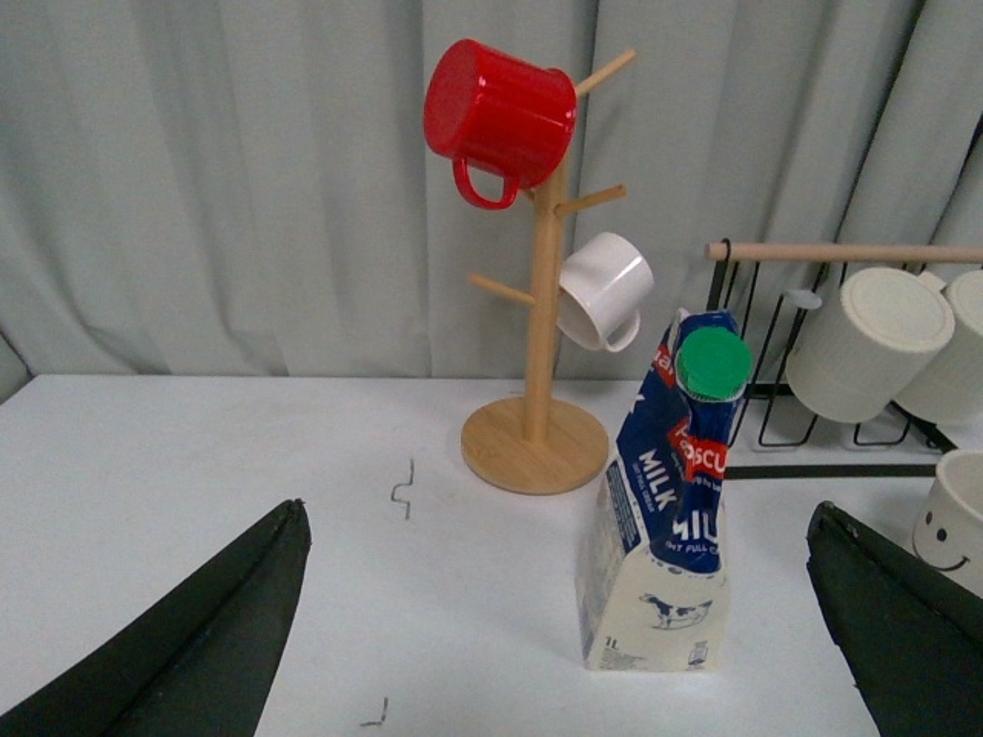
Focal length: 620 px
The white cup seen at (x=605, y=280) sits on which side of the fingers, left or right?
The white cup seen at (x=605, y=280)? right.
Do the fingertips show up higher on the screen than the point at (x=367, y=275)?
No.
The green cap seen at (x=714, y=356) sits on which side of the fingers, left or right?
The green cap seen at (x=714, y=356)? right.
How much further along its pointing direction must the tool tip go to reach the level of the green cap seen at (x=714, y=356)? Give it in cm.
Close to 15.2 centimetres.
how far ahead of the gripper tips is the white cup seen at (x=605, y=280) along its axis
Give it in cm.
Roughly 35.4 centimetres.
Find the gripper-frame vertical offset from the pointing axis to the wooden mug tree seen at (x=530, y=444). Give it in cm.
Shift 23.6 centimetres down.
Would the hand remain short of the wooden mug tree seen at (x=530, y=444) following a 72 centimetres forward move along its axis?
No
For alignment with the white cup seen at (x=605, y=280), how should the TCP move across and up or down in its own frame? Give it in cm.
Shift 7.7 centimetres right and 9.6 centimetres down.
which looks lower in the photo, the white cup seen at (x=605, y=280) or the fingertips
In the photo, the fingertips appear lower than the white cup seen at (x=605, y=280).
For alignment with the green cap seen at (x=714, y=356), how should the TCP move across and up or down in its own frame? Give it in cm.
The gripper should go 8.6 centimetres right and 5.3 centimetres down.
